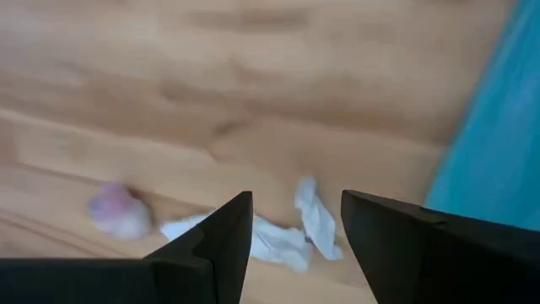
Q1. Which way should you move, and how far in each direction, so you point directly at the tissue at pixel (283, 232)?
(A) left 0 inches, up 3 inches
(B) left 0 inches, down 3 inches
A1. B

Q2. how much further forward from the fingertips to the tissue at pixel (283, 232)
(A) 6 inches
(B) 2 inches
(C) 4 inches
(D) 10 inches
A2. C

